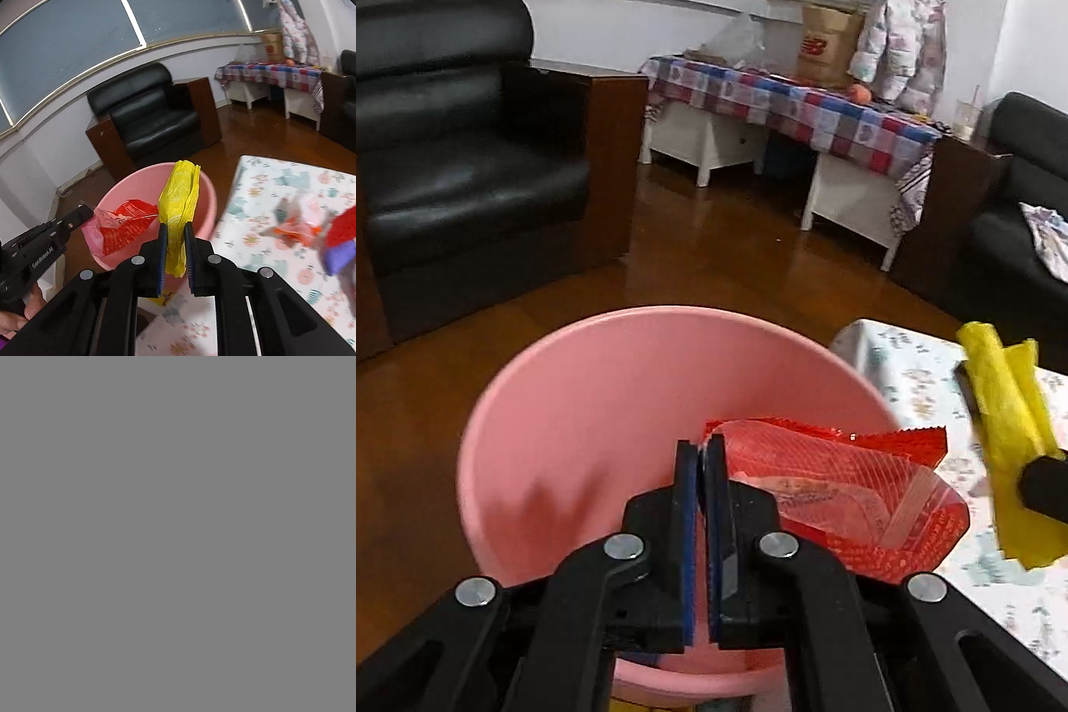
Find the depth of the surface at (508, 460). Measure in mm. -> 222 mm
Find the depth of the surface at (537, 93). Measure in mm. -> 1054 mm
Find the depth of the checked cloth seen at (790, 106). Measure in mm. -> 1516 mm
Find the depth of the surface at (457, 676). Measure in mm. -> 48 mm
Find the depth of the surface at (791, 452). Measure in mm. -> 158 mm
Find the depth of the surface at (523, 475). Measure in mm. -> 238 mm
What's nearer the camera in this picture, the surface at (416, 146) or the surface at (427, 422)? -> the surface at (427, 422)
